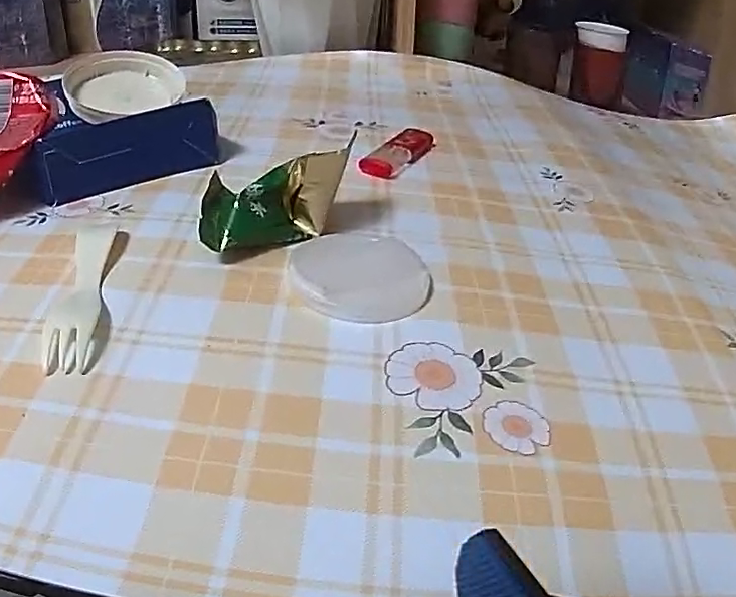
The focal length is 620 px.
Is a blue box visible? Reply YES or NO.
=> YES
From the camera's point of view, how much farther is pixel (x=710, y=225) than pixel (x=173, y=428)? Round it.
=> 22 centimeters
